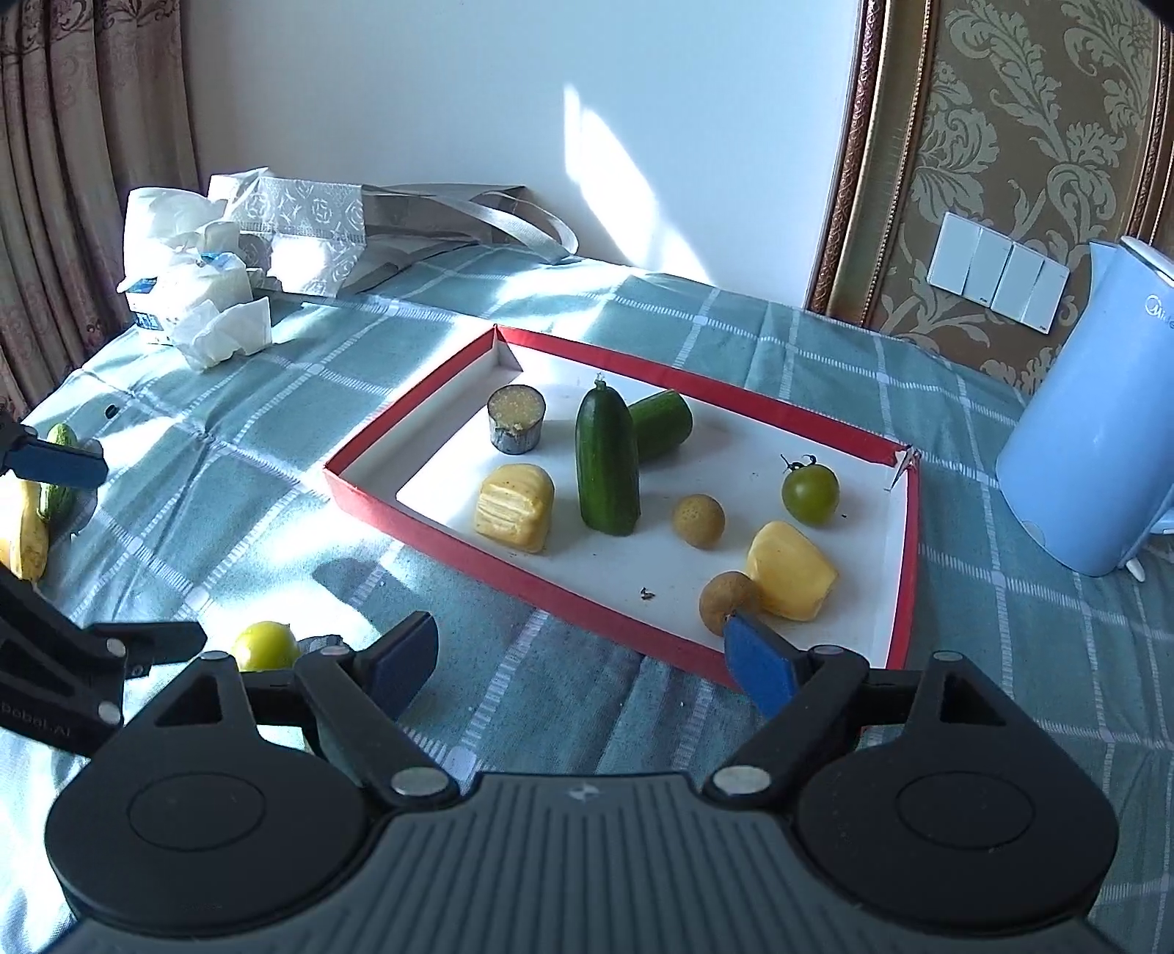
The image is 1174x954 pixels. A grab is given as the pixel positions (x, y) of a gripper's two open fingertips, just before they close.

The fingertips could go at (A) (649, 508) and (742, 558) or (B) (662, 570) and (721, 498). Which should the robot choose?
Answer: B

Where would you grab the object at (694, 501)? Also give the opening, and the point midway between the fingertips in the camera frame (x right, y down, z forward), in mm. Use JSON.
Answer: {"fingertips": [[658, 561], [729, 508]], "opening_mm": 59, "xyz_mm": [62, 24, 296]}

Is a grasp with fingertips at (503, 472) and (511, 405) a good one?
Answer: Yes

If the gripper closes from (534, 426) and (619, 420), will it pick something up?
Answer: No

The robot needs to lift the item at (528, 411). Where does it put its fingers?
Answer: [[474, 439], [561, 433]]

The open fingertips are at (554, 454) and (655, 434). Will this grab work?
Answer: Yes

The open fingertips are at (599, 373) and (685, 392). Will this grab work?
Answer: No

